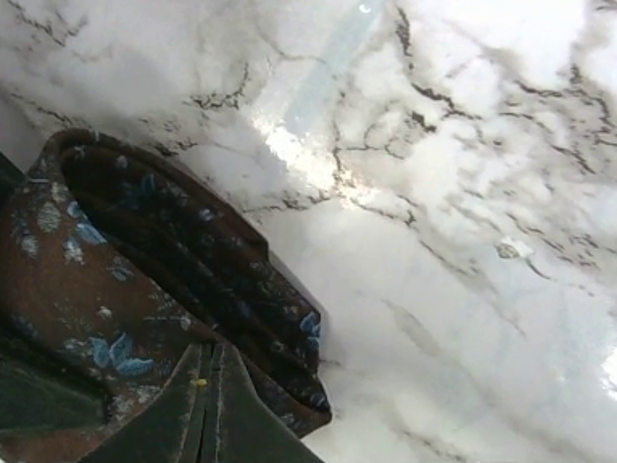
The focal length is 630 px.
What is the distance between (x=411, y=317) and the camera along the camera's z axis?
171 millimetres

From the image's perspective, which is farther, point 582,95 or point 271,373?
point 271,373

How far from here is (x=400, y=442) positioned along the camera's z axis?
182 mm

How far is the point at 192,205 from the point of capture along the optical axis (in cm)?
17.2

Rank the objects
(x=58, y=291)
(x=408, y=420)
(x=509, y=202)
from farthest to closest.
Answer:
(x=408, y=420)
(x=509, y=202)
(x=58, y=291)

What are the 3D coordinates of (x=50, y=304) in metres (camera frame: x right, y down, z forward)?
(-0.058, 0.016, 0.137)

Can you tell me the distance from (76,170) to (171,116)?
3.3cm

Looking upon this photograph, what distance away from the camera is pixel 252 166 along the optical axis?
17.4 centimetres

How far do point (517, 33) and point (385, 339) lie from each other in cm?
8.2

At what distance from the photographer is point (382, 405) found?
181 millimetres

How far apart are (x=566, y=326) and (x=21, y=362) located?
12.9 centimetres

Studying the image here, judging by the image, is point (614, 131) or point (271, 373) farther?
point (271, 373)

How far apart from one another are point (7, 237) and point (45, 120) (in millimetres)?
66

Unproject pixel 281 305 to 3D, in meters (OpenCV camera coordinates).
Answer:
(-0.008, 0.021, 0.175)

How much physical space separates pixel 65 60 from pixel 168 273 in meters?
0.073

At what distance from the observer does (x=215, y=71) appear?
0.560 ft

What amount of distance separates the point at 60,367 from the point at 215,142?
0.073m

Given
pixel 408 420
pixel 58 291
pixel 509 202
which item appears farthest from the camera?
pixel 408 420

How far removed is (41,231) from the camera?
134 millimetres

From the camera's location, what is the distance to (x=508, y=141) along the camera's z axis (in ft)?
0.501

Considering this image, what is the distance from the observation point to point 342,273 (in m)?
0.174

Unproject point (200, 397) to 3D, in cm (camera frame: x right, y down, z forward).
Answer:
(-1.9, 2.9, 10.6)

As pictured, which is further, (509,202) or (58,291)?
(509,202)
